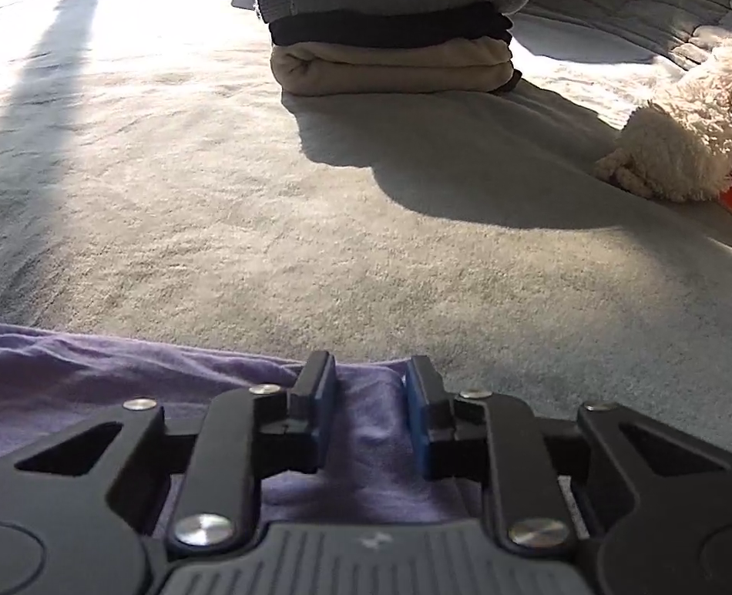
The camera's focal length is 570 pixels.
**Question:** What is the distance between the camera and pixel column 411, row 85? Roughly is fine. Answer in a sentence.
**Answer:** From the lens, pixel column 411, row 85 is about 41cm away.

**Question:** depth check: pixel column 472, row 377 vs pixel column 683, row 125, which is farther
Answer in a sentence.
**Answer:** Given pixel column 472, row 377 and pixel column 683, row 125, the farther one from the lens is pixel column 683, row 125.

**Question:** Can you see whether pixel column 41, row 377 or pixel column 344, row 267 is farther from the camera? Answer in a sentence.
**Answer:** Comparing pixel column 41, row 377 with pixel column 344, row 267, the object at greater depth is pixel column 344, row 267.

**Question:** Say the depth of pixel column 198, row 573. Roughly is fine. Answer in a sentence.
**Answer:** The z-distance from the camera to pixel column 198, row 573 is 5cm.

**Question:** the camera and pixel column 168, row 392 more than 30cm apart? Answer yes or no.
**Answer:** No.

